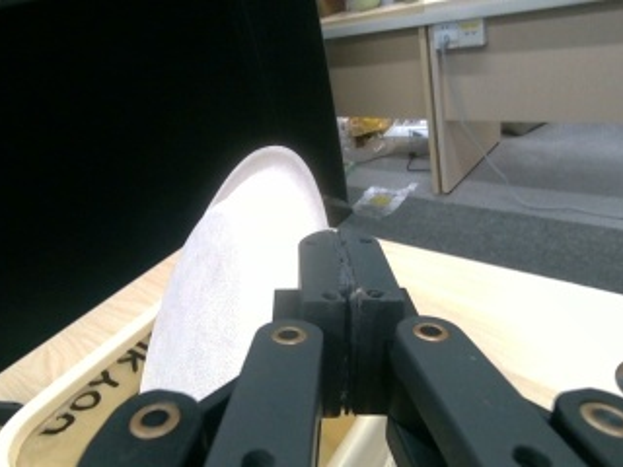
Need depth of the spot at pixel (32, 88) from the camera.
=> 1003 millimetres
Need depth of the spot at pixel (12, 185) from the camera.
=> 1000 millimetres
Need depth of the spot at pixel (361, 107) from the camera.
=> 1800 millimetres
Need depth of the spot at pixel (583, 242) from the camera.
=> 1353 millimetres
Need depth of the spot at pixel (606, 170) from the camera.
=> 1650 millimetres
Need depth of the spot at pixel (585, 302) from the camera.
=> 371 millimetres
